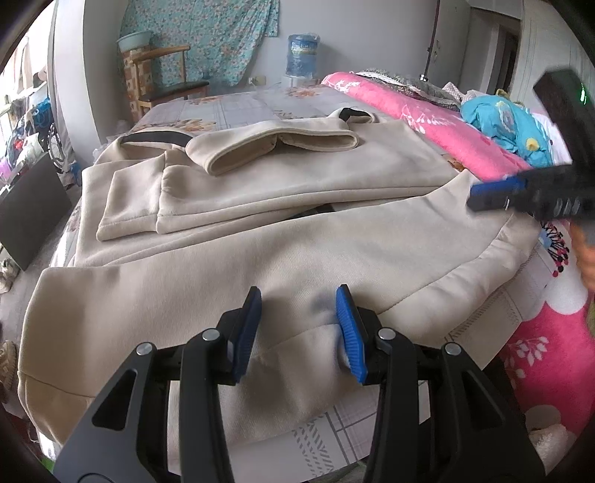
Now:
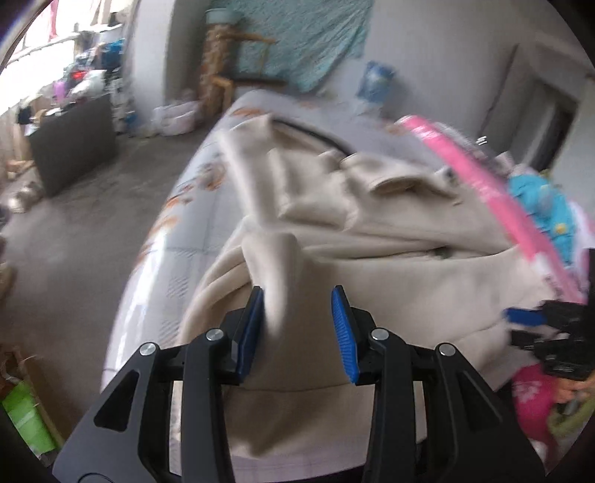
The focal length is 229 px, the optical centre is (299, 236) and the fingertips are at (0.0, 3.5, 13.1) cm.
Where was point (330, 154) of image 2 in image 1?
[170, 150]
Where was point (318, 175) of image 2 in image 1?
[147, 180]
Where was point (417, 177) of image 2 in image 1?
[271, 132]
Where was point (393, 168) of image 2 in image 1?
[241, 135]
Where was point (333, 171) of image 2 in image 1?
[164, 169]
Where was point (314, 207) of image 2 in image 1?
[123, 220]
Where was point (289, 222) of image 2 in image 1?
[108, 244]
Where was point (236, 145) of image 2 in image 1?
[89, 180]
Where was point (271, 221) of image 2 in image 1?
[89, 249]
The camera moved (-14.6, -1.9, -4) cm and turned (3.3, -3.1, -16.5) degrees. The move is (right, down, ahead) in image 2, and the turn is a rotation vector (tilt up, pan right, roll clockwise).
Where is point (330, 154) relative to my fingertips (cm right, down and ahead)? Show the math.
Match in image 1: (170, 150)
Lens distortion: too large to triangulate
Estimated depth ≈ 27.8 cm
Right of the camera ≈ 4.0 cm
Down from the camera ≈ -10.5 cm
Offset = (right, down, depth) − fingertips = (4.0, -10.5, 27.8) − (0.0, 3.5, 13.1) = (4.0, -14.0, 14.7) cm
Would closing now pinch that exact spot? no
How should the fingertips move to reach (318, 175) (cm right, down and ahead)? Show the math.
Match in image 1: (147, 180)
Lens distortion: too large to triangulate
Estimated depth ≈ 24.4 cm
Right of the camera ≈ 2.1 cm
Down from the camera ≈ -6.7 cm
Offset = (right, down, depth) − fingertips = (2.1, -6.7, 24.4) − (0.0, 3.5, 13.1) = (2.1, -10.2, 11.3) cm
Would closing now pinch that exact spot? no
